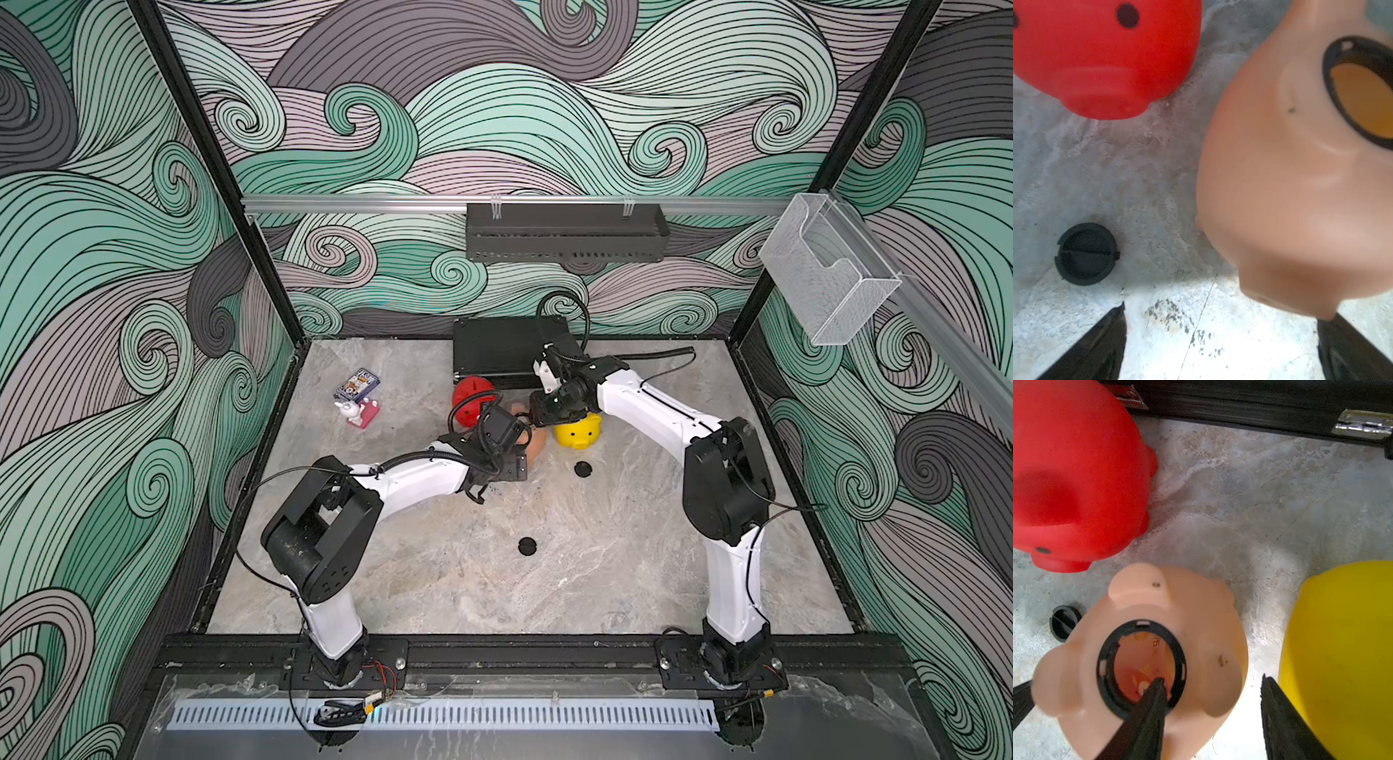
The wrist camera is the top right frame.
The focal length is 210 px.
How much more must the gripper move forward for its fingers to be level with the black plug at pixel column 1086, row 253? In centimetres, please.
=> Roughly 4.0 cm ahead of the tips.
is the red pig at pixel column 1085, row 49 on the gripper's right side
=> No
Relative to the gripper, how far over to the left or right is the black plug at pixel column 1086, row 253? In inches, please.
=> Estimate: 3.3 in to the left.
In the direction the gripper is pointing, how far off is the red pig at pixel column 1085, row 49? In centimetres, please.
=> Approx. 2.8 cm.
